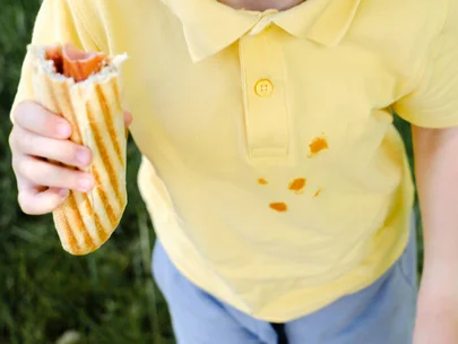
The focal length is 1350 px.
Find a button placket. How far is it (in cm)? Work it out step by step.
Position in the image: (264, 94)
Opposite edges: (260, 19), (269, 157)
Size in the image = √((269 - 260)² + (157 - 19)²) = 138 px
Physical size ≈ 10.4 cm
Depth = focal length · physical size / size in the image = 1350 · 10.4 / 138 = 101.7 cm
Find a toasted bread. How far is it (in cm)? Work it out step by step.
Position in the image: (91, 129)
Opposite edges: (72, 48), (100, 244)
Size in the image = √((100 - 72)² + (244 - 48)²) = 198 px
Physical size ≈ 13.8 cm
Depth = focal length · physical size / size in the image = 1350 · 13.8 / 198 = 94.1 cm
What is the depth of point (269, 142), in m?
1.029
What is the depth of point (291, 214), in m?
1.117
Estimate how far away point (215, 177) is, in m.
1.083
